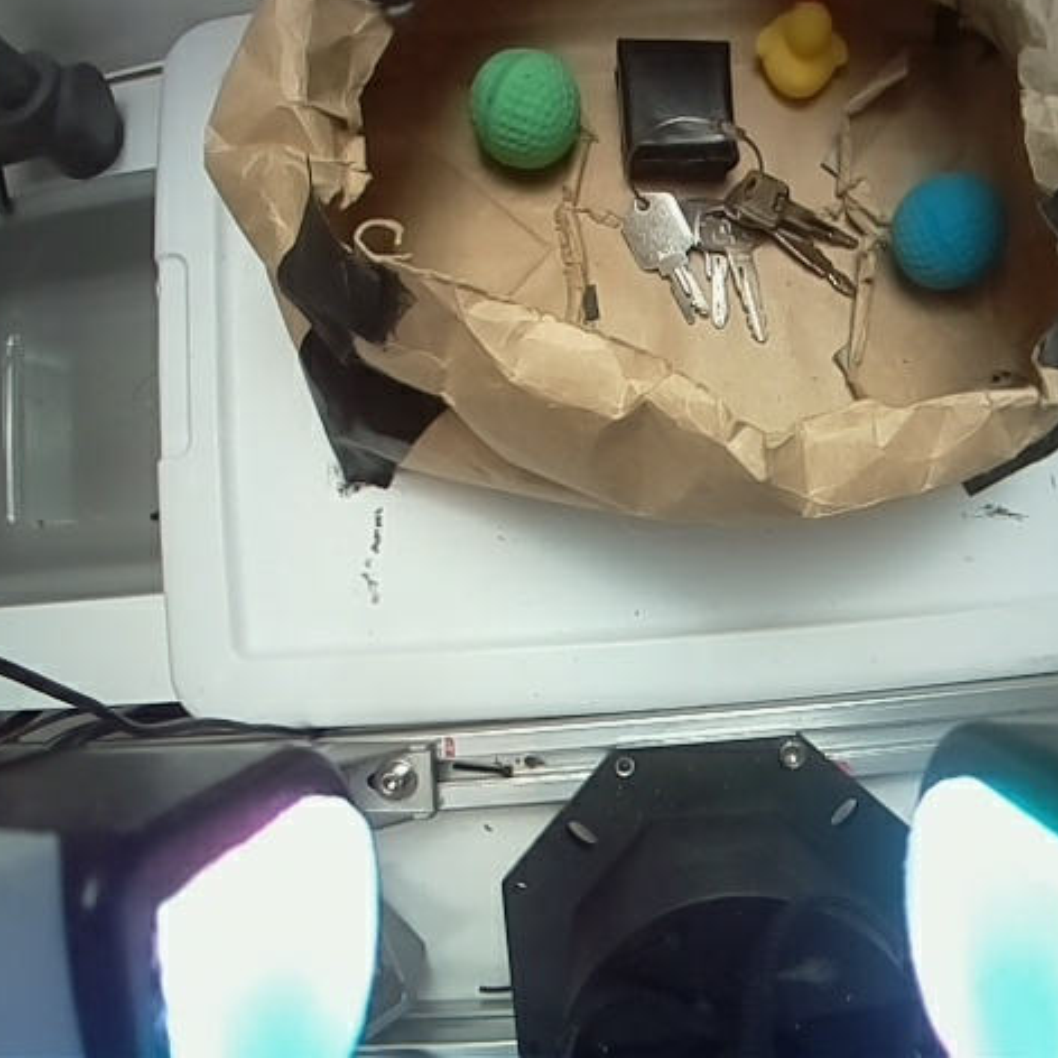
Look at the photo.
(1) A person faces the camera. To push the black wallet at pixel x=675, y=99 toward the blue ball at pixel x=944, y=231, which way should they slide it, their left or right?
Solution: Left
(2) Turn the picture a quarter turn clockwise: would the black wallet at pixel x=675, y=99 be below or above the blue ball at pixel x=944, y=231?
Solution: Above
(3) Suppose the camera were aimed squarely at the green ball at pixel x=523, y=108. Which way, left or right, should it pan to center the yellow rubber duck at pixel x=803, y=48?
Solution: Right
(4) If the robot pushed the green ball at pixel x=523, y=108 sideways toward the yellow rubber duck at pixel x=803, y=48, would it push to the right or left, as seen by the camera?
Solution: Right
